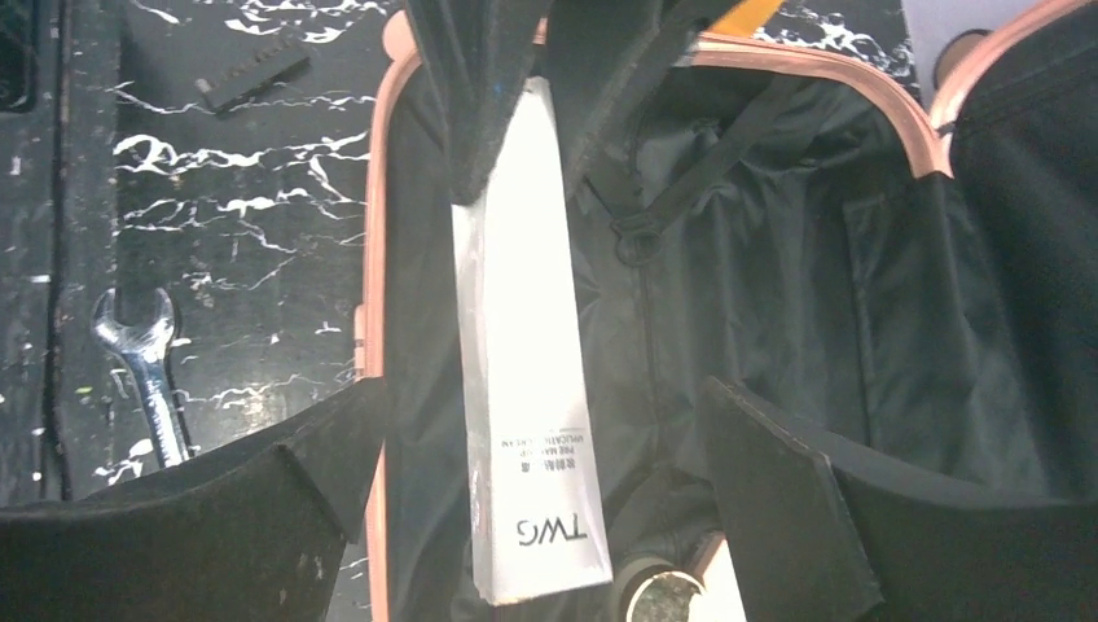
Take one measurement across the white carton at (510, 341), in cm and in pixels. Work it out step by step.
Physical size ≈ 3.6 cm
Opposite edges: (462, 348), (577, 333)
Apparent size = sqrt((577 - 462)^2 + (348 - 333)^2) = 116 px
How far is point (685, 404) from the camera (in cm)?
43.6
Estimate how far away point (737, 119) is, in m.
0.44
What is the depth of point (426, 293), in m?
0.33
